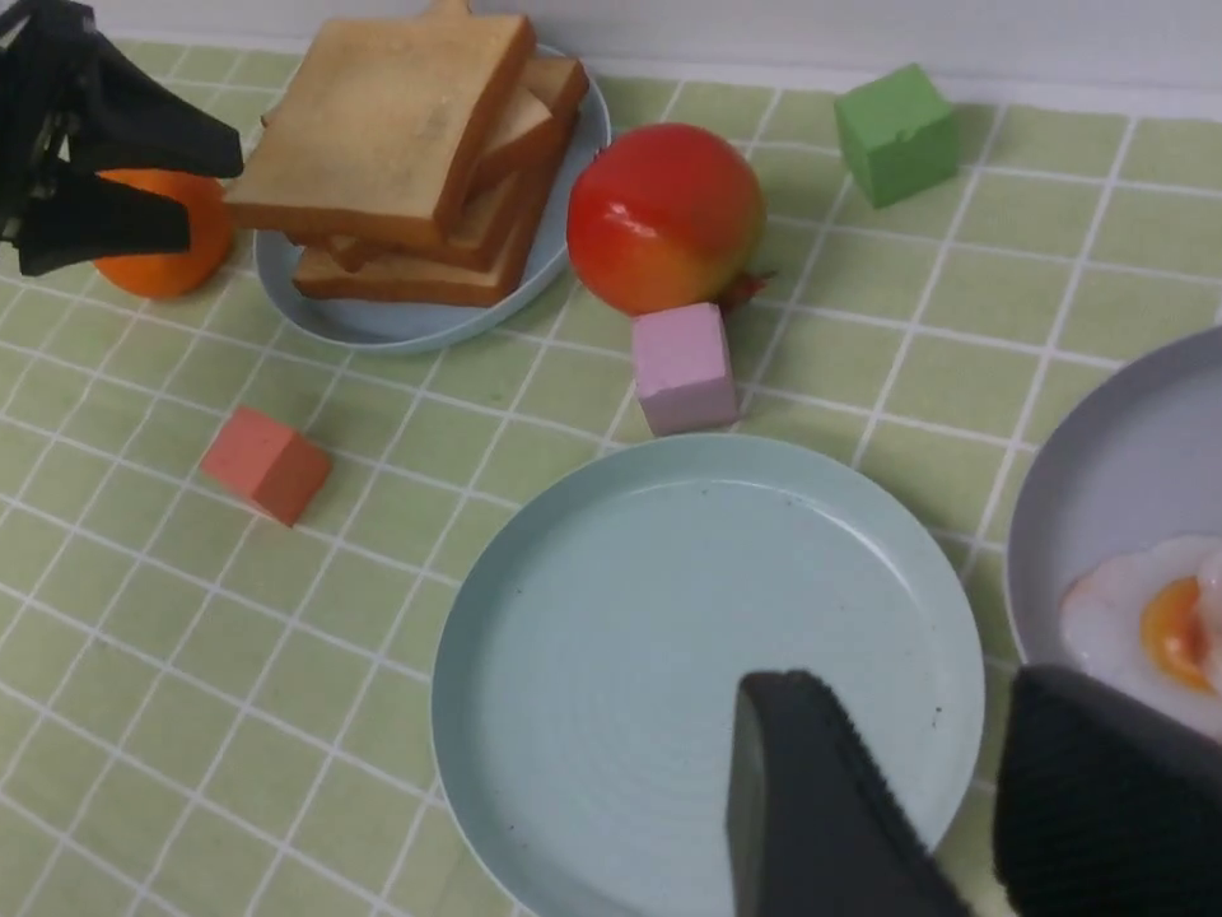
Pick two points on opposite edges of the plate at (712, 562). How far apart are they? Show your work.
Real span ≈ 18.7 cm
Edge pixels: (439, 768), (959, 583)
Span in pixels = √((959 − 439)² + (768 − 583)²) = 552 px
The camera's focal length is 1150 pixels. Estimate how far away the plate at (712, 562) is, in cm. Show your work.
Depth = focal length × real span ÷ span in pixels = 1150 × 18.7 ÷ 552 = 39.0 cm
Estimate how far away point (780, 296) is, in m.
0.474
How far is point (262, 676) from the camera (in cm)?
48.2
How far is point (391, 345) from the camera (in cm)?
52.0
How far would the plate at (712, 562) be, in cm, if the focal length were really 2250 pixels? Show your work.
Depth = focal length × real span ÷ span in pixels = 2250 × 18.7 ÷ 552 = 76.2 cm
